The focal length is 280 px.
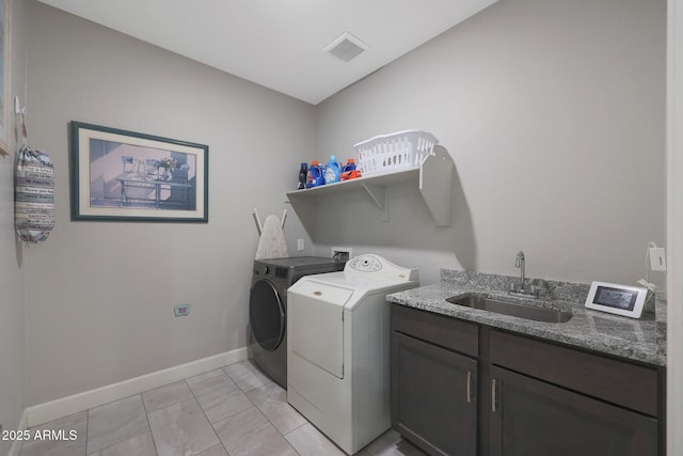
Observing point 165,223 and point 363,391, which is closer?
point 363,391

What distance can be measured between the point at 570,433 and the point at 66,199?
2833mm

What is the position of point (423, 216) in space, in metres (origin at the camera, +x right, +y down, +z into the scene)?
(0.61, -0.09, 2.09)

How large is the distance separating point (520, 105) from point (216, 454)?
8.45 ft

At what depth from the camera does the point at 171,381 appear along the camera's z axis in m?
2.18

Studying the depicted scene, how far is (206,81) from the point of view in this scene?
7.76 ft

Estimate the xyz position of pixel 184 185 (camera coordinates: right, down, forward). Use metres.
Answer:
(-1.27, -0.35, 2.26)

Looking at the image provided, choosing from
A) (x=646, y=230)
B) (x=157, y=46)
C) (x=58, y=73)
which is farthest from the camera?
(x=157, y=46)

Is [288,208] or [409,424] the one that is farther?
[288,208]

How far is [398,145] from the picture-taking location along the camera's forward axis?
1.86 m

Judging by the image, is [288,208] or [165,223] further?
[288,208]

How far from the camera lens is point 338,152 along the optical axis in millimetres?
2805

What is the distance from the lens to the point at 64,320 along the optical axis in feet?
5.90

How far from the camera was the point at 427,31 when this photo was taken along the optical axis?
195cm

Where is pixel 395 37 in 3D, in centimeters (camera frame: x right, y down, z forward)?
(39, -137, 201)

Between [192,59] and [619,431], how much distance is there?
3.23 meters

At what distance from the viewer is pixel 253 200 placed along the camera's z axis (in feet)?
8.71

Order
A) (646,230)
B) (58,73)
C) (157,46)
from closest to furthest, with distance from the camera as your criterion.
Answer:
1. (646,230)
2. (58,73)
3. (157,46)

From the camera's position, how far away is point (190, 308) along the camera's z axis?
7.54 feet

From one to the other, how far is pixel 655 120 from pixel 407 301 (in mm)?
1365

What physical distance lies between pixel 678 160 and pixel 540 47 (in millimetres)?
1373

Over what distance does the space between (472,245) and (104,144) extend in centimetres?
257

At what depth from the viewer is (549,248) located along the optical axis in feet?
4.96
